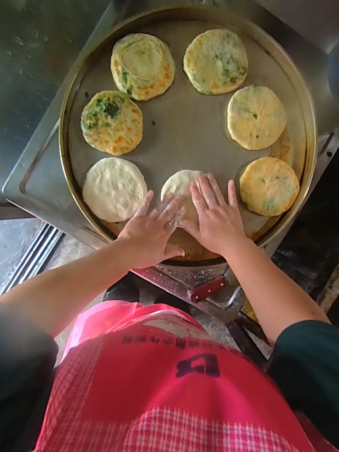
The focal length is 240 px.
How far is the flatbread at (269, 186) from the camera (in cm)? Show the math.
Edge pixels: (239, 186), (299, 186)
Real size ≈ 13.2 cm
Size in the image = 299 − 239 = 60 px
Depth = focal length × real size / size in the image = 240 × 13.2 / 60 = 52.8 cm
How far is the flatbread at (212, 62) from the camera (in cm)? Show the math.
Edge pixels: (215, 29), (215, 95)
Real size ≈ 13.8 cm
Size in the image = 95 − 29 = 66 px
Depth = focal length × real size / size in the image = 240 × 13.8 / 66 = 50.2 cm
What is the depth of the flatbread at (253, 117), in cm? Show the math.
Edge pixels: (256, 85), (256, 150)
Real size ≈ 13.9 cm
Size in the image = 150 − 85 = 65 px
Depth = focal length × real size / size in the image = 240 × 13.9 / 65 = 51.3 cm
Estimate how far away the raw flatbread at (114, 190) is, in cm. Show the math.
Edge pixels: (114, 157), (114, 222)
Real size ≈ 13.7 cm
Size in the image = 222 − 157 = 65 px
Depth = focal length × real size / size in the image = 240 × 13.7 / 65 = 50.6 cm
